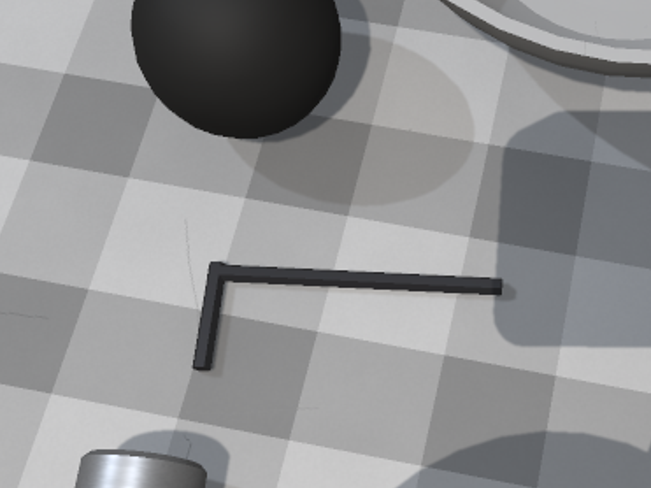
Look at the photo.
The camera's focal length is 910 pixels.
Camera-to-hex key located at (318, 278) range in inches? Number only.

8

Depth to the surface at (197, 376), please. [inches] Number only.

8

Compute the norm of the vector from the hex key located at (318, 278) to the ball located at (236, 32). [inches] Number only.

2

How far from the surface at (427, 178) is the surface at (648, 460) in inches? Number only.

3

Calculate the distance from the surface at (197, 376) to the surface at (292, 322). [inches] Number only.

1

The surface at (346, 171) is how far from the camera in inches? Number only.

8

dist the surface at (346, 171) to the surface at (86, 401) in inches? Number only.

3

